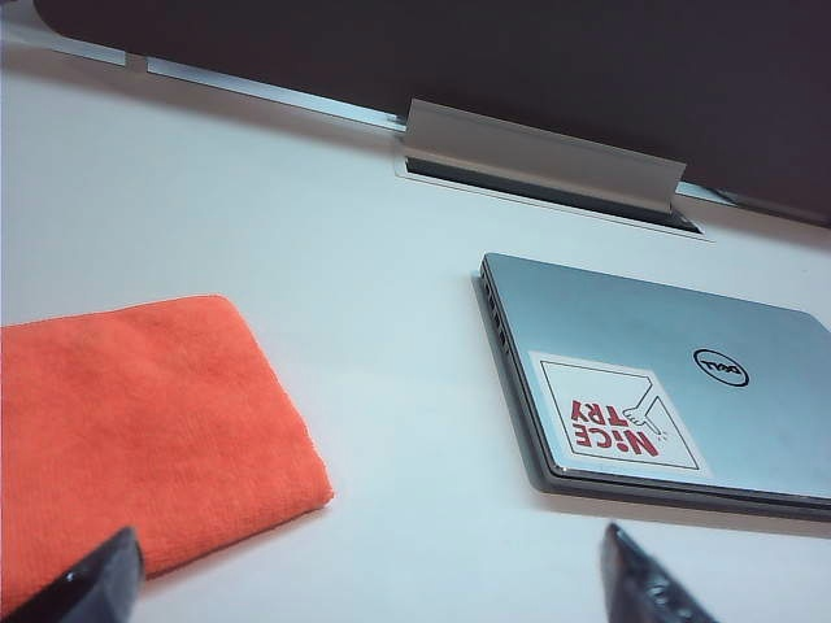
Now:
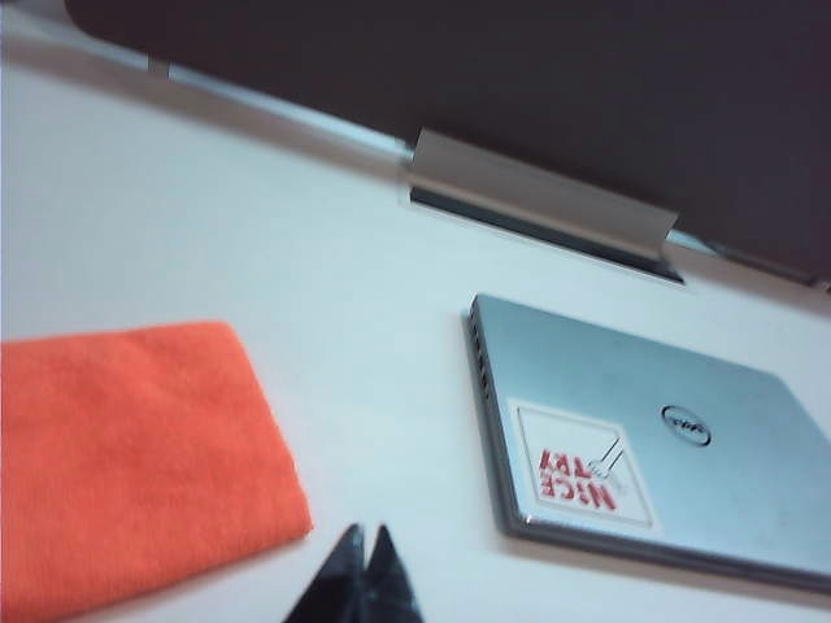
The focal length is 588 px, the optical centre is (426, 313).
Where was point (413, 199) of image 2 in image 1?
[410, 170]
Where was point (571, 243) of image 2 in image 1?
[578, 202]
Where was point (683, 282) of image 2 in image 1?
[699, 232]
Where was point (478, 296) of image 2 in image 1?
[487, 255]
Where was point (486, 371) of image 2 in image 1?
[503, 329]
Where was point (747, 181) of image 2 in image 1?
[754, 122]
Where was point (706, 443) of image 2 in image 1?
[745, 383]
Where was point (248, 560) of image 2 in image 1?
[266, 534]
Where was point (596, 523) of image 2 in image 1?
[639, 470]
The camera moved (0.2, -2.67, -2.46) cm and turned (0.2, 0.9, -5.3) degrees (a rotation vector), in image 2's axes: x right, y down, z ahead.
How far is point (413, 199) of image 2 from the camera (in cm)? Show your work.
Same point in image 1: (410, 170)
Lens distortion: small
With the camera's turn undone = (410, 170) rotated by (-0.2, -0.9, 5.3) degrees = (414, 171)
Parallax in y = 171 − 199 = -28 px
Pixels from centre = 171 − 313 = -142 px
Depth = (focal length × move down − pixels from centre × move ahead) / parallax = (588 × (-2.67) − (-142) × (-2.46)) / (-28) = (-1569.96 − 349.32) / (-28) = -1919.28 / (-28) = 68.5 cm
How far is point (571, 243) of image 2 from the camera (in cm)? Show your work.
Same point in image 1: (578, 202)
Lens distortion: small
With the camera's turn undone = (578, 202) rotated by (-0.2, -0.9, 5.3) degrees = (578, 219)
Parallax in y = 219 − 243 = -24 px
Pixels from centre = 219 − 313 = -94 px
Depth = (focal length × move down − pixels from centre × move ahead) / parallax = (588 × (-2.67) − (-94) × (-2.46)) / (-24) = (-1569.96 − 231.24) / (-24) = -1801.2 / (-24) = 75.0 cm
